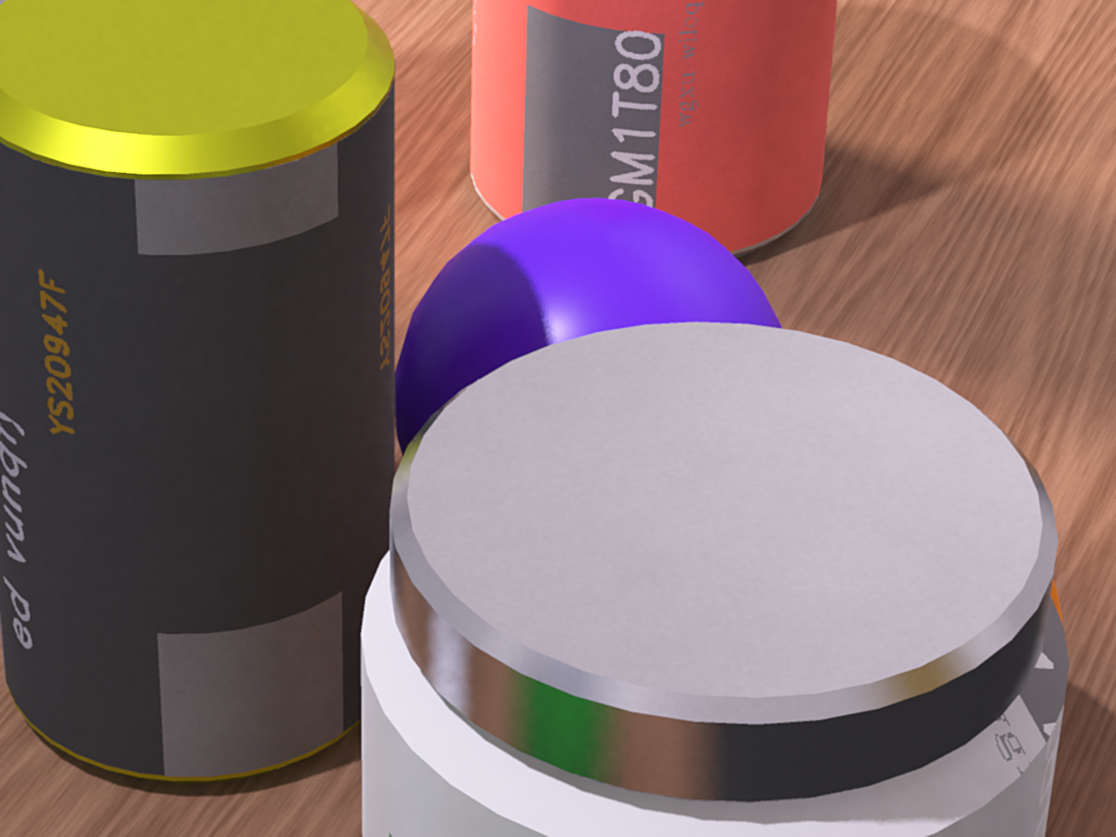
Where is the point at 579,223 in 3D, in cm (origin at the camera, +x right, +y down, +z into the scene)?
(0.4, -3.3, 56.4)

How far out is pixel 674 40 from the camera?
0.649 m

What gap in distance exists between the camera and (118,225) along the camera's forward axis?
1.589 feet

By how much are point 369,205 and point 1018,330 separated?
0.670 feet

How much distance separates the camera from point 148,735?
53.9 cm

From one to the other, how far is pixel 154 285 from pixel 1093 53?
335 millimetres

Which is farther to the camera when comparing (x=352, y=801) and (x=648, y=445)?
(x=352, y=801)

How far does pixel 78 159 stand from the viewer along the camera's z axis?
0.481m

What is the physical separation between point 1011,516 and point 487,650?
6.5cm

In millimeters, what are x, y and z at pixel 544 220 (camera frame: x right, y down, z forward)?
(-2, -33, 567)

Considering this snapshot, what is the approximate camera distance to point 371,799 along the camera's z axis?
40.1 cm

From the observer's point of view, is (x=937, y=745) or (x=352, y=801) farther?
(x=352, y=801)

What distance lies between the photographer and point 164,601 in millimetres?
523

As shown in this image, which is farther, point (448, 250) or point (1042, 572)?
point (448, 250)

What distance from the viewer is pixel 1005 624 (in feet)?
1.220

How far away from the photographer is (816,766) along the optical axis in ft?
1.191

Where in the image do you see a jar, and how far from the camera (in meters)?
(712,602), 0.372 meters
